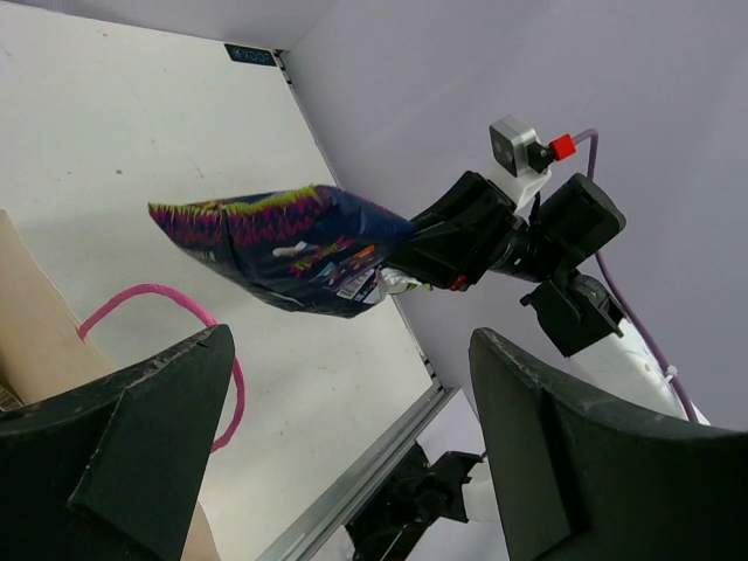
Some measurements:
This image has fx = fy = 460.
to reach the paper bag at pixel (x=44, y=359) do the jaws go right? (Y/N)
N.
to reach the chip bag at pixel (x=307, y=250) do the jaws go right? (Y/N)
N.
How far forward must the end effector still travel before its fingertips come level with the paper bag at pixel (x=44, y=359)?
Estimated 5.3 centimeters.
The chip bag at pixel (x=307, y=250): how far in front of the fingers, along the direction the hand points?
About 15.5 centimeters.
